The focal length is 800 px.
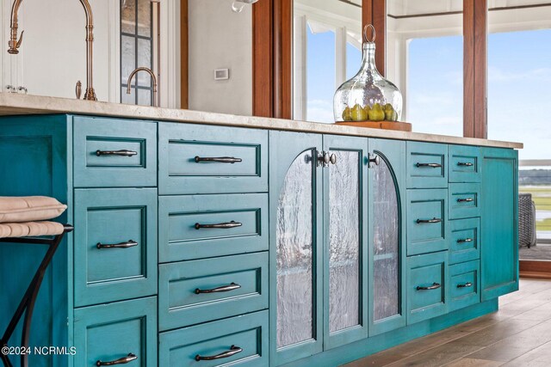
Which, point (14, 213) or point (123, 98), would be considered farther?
point (123, 98)

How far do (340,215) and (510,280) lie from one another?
1.64 m

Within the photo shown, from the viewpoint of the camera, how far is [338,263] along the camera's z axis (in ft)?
8.63

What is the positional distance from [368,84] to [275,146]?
128 centimetres

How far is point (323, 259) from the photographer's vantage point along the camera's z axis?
2.54m

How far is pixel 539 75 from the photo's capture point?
507cm

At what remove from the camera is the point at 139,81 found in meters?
5.46

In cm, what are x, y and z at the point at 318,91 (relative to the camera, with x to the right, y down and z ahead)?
(30, -65, 566)

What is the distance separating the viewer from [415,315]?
10.0 feet

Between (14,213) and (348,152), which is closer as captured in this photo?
(14,213)

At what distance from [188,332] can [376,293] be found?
1.01 m

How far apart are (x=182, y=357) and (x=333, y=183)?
0.86 metres

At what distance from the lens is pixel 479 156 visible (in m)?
3.65

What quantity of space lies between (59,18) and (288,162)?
3.06 meters

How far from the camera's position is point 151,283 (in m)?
1.89

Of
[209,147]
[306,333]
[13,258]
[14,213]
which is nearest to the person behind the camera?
[14,213]

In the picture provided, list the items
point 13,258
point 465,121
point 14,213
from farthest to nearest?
point 465,121
point 13,258
point 14,213

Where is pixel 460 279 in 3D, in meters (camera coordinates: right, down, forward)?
(0.79, 0.41, 3.42)

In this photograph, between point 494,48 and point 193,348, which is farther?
point 494,48

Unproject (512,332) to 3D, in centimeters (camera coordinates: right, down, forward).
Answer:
(98, 61, 331)

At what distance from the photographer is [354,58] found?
554 cm

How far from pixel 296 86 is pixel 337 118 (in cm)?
219

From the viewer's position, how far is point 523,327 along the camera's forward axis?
11.2 ft
